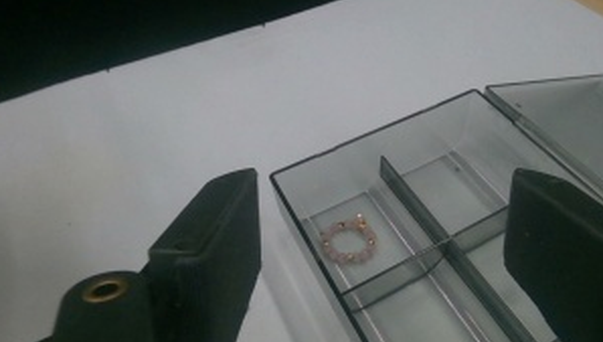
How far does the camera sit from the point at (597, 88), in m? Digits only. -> 0.290
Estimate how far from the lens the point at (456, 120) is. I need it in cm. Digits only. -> 24.6
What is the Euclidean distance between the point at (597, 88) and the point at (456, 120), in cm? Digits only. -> 12.9
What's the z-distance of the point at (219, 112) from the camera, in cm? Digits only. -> 31.6
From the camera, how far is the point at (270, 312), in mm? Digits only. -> 215
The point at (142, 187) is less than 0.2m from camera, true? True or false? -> False
